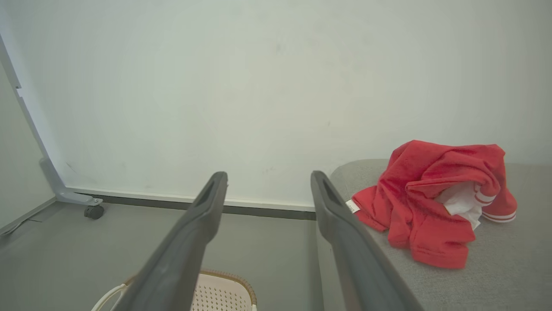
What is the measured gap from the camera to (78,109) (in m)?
0.723

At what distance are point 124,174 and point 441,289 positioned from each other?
99.3 centimetres

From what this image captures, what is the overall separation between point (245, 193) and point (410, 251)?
1.939 feet

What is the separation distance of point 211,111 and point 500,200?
685 mm

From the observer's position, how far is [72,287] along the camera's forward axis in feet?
1.889

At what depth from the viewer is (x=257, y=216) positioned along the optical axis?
2.738 feet

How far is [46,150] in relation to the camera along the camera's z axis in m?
0.772

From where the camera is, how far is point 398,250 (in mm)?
284

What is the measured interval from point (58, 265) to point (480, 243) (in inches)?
41.31

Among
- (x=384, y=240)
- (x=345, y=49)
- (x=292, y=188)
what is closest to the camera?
(x=384, y=240)

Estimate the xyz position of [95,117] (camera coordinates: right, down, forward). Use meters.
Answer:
(-0.641, -0.193, 0.728)

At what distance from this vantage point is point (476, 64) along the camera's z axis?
51.5cm

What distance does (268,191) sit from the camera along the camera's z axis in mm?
772

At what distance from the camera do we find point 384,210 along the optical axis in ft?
1.034

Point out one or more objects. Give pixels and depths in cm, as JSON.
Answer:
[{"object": "seat", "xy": [496, 276], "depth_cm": 22.5}]

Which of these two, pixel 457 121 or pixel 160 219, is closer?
pixel 457 121

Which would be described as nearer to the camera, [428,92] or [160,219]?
[428,92]

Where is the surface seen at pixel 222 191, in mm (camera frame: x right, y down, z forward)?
(-26, 9, 102)
